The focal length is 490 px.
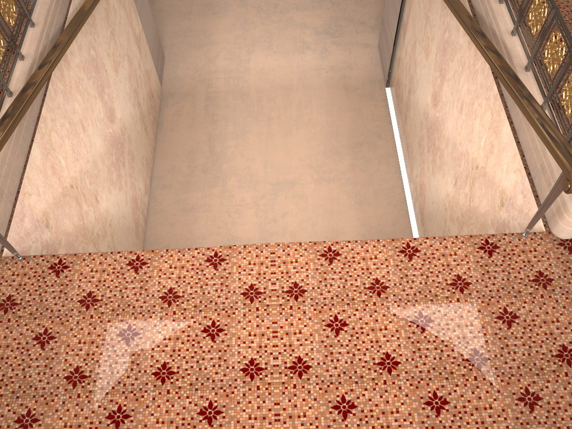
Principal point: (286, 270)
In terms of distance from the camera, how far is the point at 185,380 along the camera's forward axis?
313cm

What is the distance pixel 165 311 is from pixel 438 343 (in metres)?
1.83

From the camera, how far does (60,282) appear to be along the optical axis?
11.5 feet

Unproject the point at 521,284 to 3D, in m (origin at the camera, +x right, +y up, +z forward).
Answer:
(1.62, -0.09, 3.38)

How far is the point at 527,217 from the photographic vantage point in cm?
385

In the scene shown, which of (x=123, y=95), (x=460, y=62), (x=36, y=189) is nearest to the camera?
(x=36, y=189)

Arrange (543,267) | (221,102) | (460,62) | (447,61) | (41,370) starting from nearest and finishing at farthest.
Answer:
(41,370) → (543,267) → (460,62) → (447,61) → (221,102)

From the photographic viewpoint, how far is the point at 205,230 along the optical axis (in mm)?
7225

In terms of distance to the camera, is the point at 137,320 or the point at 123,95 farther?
the point at 123,95

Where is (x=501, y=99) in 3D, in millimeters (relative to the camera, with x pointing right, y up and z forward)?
(1843, 1471, 4213)

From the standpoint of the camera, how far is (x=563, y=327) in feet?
10.6

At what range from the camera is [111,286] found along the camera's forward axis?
347cm

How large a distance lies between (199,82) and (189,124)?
3.28ft

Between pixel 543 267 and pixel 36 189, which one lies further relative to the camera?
pixel 36 189

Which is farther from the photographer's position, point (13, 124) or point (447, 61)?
point (447, 61)

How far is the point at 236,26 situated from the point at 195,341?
26.3 ft

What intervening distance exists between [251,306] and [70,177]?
2.63 m

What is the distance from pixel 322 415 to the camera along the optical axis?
118 inches

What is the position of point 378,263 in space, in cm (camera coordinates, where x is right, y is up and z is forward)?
(66, 5, 349)

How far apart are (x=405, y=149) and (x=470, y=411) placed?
544cm

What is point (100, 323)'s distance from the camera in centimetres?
334

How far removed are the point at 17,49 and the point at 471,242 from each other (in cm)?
402

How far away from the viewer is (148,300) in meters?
3.41
